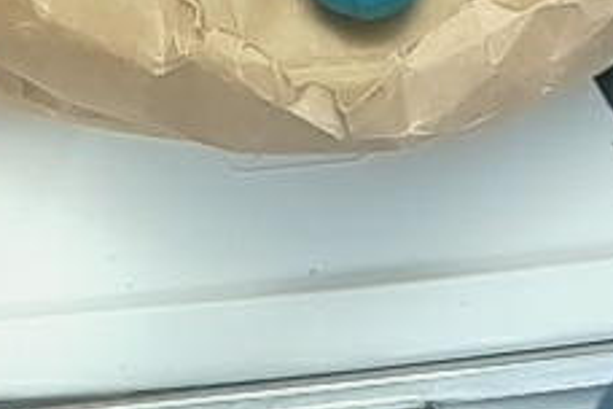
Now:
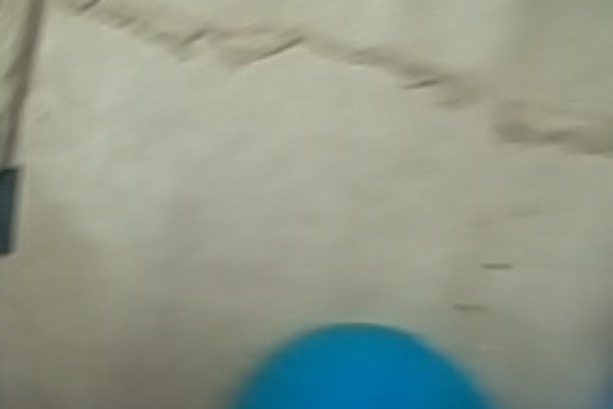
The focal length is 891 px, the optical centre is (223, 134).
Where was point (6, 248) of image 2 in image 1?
out of view
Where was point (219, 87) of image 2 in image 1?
out of view
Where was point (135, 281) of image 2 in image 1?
out of view
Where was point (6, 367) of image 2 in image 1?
out of view
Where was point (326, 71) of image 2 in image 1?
out of view
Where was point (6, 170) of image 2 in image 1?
out of view
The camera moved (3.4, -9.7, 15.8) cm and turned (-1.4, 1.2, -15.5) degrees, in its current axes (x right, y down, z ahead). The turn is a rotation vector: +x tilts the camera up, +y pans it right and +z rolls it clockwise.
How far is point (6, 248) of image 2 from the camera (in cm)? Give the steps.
Match in image 1: out of view, so can't triangulate
Depth by eye: about 13.6 cm
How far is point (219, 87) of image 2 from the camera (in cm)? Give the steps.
Match in image 1: out of view, so can't triangulate
Depth by eye: about 14.0 cm
